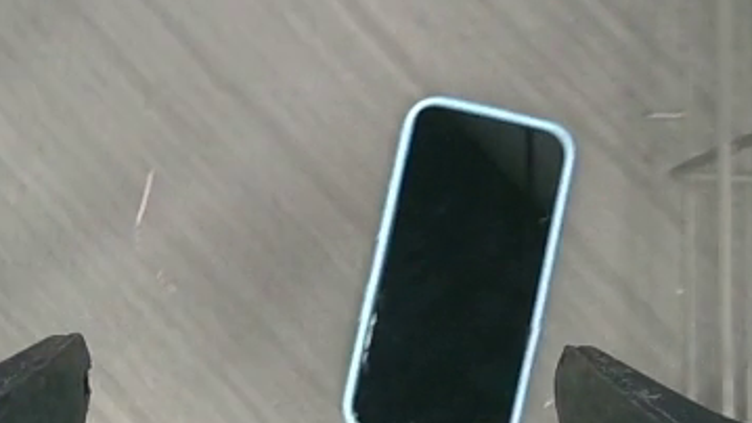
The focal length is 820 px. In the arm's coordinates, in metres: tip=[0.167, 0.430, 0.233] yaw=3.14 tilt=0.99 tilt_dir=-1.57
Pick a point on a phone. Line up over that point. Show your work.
Phone: at (480, 183)
Spot straight below the gripper: (324, 362)
Gap right in the image ≈ 0.067 m
Gap up in the image ≈ 0.078 m
Image right, in the arm's axes = (cos(yaw), sin(yaw)) = (cos(3.14), sin(3.14)) = (-1.000, 0.002)
Image up, in the arm's axes = (-sin(yaw), cos(yaw)) = (-0.002, -1.000)
Move = gap right * image right + gap up * image up = 0.067 * (-1.000, 0.002) + 0.078 * (-0.002, -1.000) = (-0.067, -0.078) m
Goal = tip + move = (0.167, 0.430) + (-0.067, -0.078) = (0.100, 0.352) m
Distance to move = sqrt((-0.067)^2 + (-0.078)^2) = 0.103 m
Lined up already (within 0.02 m)? 0.103 >= 0.02, so no
